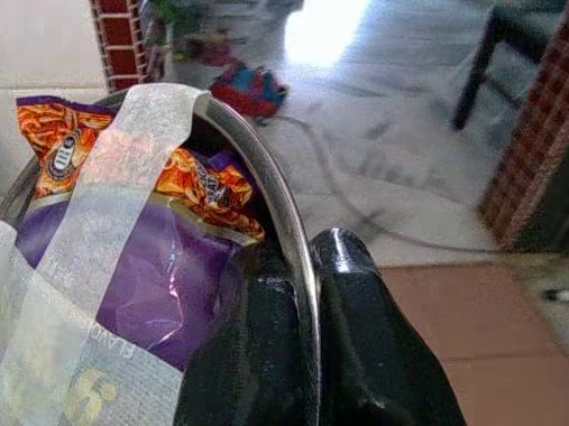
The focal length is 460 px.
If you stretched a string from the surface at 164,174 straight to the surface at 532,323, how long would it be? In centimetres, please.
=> 109.4 centimetres
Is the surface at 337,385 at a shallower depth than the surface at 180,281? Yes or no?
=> yes
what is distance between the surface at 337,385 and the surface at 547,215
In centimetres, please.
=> 119.0 centimetres
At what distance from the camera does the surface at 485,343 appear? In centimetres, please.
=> 96.5 centimetres
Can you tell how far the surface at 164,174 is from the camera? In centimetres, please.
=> 11.0 centimetres
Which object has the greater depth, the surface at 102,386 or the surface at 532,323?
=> the surface at 532,323
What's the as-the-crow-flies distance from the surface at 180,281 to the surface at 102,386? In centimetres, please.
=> 3.0 centimetres
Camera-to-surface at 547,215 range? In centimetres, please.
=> 109.1 centimetres
